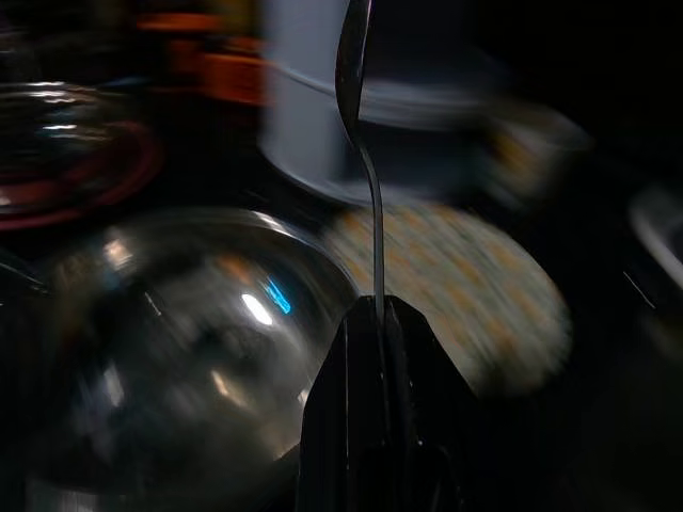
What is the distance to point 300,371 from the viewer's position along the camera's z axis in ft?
0.72

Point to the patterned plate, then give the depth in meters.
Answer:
[480,288], 0.333 meters

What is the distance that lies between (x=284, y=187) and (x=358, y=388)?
39.4 cm

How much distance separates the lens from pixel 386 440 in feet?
0.21

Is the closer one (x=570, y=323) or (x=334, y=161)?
(x=570, y=323)

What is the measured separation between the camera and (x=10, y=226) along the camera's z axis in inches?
13.15

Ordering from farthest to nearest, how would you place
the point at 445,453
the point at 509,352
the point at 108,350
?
the point at 509,352 → the point at 108,350 → the point at 445,453

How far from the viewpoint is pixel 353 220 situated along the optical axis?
40.3 centimetres

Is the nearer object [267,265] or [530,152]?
[267,265]

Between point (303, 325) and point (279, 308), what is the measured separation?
17mm

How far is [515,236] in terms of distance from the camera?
0.40 m

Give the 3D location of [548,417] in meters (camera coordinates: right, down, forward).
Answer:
(0.126, 0.105, 0.261)

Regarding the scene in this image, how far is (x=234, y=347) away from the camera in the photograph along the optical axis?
0.748 feet

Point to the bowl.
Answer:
(181, 332)

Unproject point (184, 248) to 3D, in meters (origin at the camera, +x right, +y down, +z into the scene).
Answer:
(-0.092, 0.001, 0.250)

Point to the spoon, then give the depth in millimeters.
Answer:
[350,80], 117 millimeters

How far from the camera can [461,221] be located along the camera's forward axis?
40.8 cm

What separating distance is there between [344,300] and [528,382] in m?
0.14

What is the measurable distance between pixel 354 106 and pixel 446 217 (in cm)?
30.9

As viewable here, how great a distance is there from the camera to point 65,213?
0.36m
